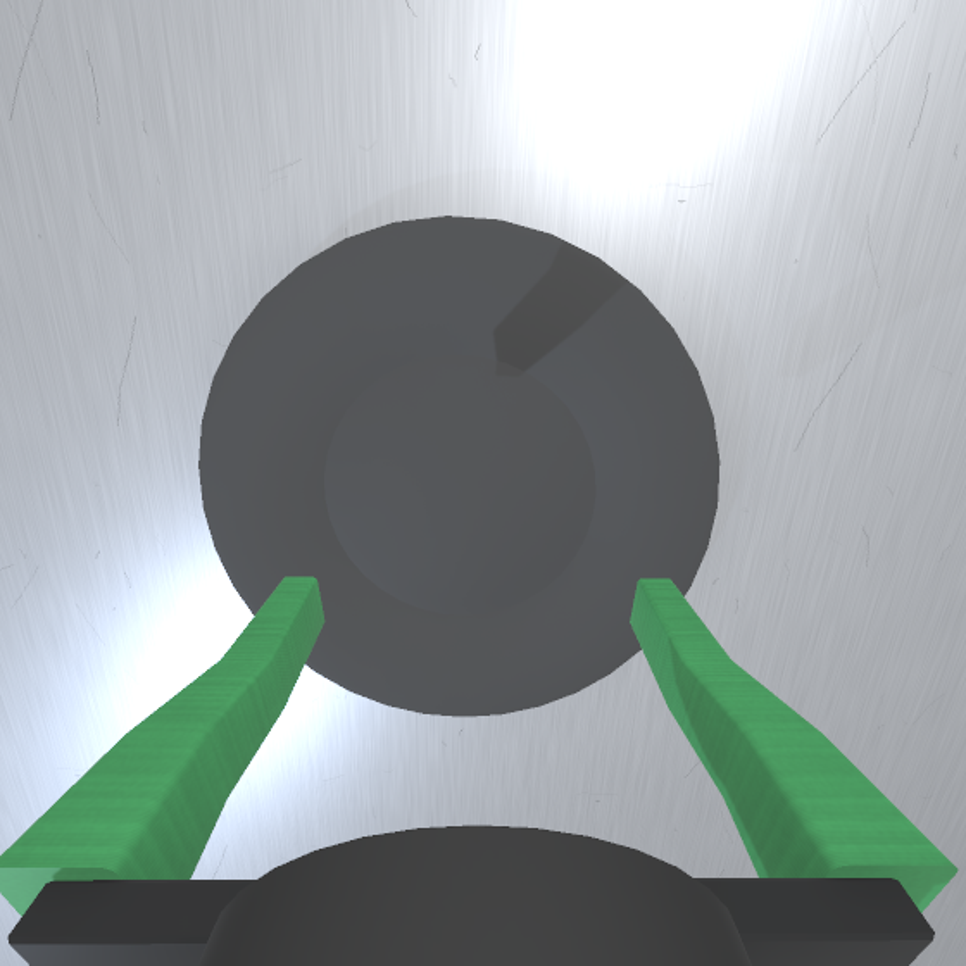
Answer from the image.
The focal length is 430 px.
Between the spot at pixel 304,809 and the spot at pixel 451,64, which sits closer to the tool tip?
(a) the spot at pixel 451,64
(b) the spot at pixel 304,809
(a) the spot at pixel 451,64
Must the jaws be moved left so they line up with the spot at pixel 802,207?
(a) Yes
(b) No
(b) No
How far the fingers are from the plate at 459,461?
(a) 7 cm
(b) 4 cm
(a) 7 cm
